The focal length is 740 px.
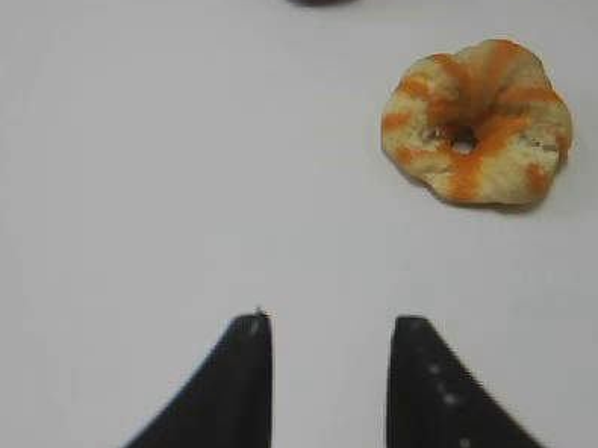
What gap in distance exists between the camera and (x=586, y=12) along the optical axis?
1.620 ft

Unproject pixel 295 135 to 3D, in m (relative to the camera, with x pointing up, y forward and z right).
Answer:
(0.050, 0.419, -0.002)

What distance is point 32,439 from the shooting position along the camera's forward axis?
1.051 ft

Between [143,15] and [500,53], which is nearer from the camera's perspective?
[500,53]

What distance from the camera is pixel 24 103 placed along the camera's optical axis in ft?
1.398

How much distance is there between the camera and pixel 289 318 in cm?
35.4

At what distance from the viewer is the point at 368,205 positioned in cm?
39.2

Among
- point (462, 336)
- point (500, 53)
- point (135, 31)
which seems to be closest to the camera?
point (462, 336)

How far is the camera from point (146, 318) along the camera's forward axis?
352 millimetres

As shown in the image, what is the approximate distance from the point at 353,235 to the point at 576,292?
0.369 feet

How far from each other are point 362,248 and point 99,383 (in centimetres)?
13.9

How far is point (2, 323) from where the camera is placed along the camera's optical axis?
1.142ft

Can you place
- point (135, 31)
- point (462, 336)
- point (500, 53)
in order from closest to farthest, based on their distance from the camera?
point (462, 336) → point (500, 53) → point (135, 31)

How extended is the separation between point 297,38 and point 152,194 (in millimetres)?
149

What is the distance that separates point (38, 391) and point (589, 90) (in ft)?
1.145

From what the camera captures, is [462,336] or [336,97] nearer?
[462,336]

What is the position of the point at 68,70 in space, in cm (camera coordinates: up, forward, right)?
(9.2, 44.4, -13.7)

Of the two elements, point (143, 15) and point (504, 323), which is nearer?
point (504, 323)

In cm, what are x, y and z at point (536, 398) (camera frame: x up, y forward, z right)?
(-7.8, 33.8, 10.6)

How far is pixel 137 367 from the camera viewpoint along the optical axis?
339 mm

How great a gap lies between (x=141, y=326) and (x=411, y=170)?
158 millimetres

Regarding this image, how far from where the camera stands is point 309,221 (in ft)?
1.263

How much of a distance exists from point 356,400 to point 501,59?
0.200m
